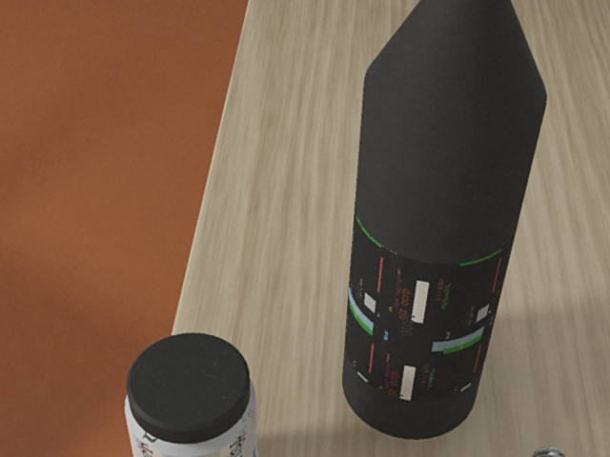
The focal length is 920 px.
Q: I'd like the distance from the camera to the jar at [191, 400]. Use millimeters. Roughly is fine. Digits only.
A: 454
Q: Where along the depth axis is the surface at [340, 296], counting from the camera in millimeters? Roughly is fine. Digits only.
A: 656
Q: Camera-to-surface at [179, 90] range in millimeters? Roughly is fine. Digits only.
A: 2266
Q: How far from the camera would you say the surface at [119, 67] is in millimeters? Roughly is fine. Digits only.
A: 2338
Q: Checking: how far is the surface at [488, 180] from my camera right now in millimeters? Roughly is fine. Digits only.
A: 429
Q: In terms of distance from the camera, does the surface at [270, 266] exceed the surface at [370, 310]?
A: yep
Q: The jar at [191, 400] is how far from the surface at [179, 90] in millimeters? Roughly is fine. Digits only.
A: 1879
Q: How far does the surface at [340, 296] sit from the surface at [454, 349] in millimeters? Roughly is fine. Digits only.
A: 156
